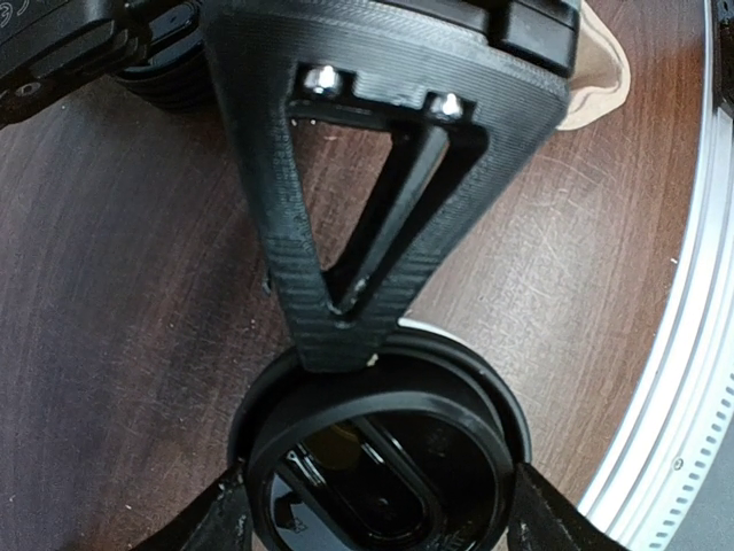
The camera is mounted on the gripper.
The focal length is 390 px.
| the spot at pixel (323, 358) depth from viewpoint (cm) | 8.8 |
| closest to lens, the spot at pixel (587, 208) or the spot at pixel (469, 451) | spot at pixel (469, 451) |
| range to the spot at pixel (221, 528) (cm) | 7.0 |
| the spot at pixel (192, 320) depth estimate (cm) | 20.7 |
| depth to the spot at pixel (582, 76) (cm) | 20.1 |
| viewer distance to the spot at pixel (546, 385) (cm) | 21.6 |
